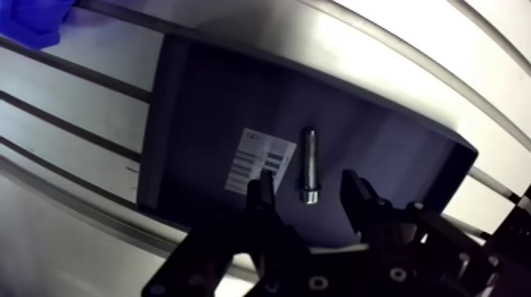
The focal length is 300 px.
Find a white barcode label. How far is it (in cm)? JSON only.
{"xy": [257, 160], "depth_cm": 20.5}
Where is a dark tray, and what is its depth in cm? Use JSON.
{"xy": [198, 95], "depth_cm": 18.7}
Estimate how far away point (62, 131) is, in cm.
21.5
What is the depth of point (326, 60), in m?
0.18
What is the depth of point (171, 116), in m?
0.17
